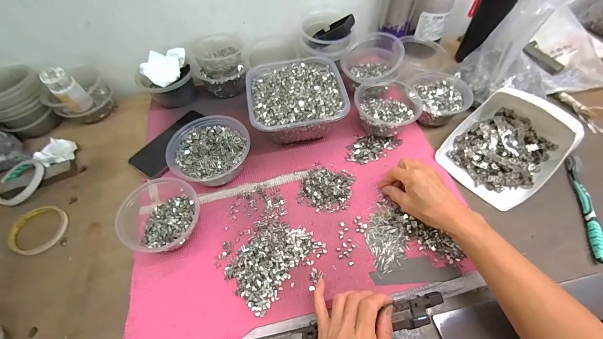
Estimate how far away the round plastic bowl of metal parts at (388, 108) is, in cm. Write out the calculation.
Edge pixels: (355, 105), (422, 105)
Real span ≈ 12.5 cm
Apparent span = 422 - 355 = 67 px
Focal length ≈ 280 px
Depth = focal length · real span / apparent span = 280 · 12.5 / 67 = 52.2 cm
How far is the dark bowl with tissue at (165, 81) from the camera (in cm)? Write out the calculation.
Edge pixels: (173, 48), (172, 108)
Real span ≈ 12.6 cm
Apparent span = √((173 - 172)² + (108 - 48)²) = 60 px
Depth = focal length · real span / apparent span = 280 · 12.6 / 60 = 58.8 cm
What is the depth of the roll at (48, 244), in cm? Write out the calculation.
Edge pixels: (11, 249), (65, 211)
Real span ≈ 11.0 cm
Apparent span = √((65 - 11)² + (249 - 211)²) = 66 px
Depth = focal length · real span / apparent span = 280 · 11.0 / 66 = 46.7 cm
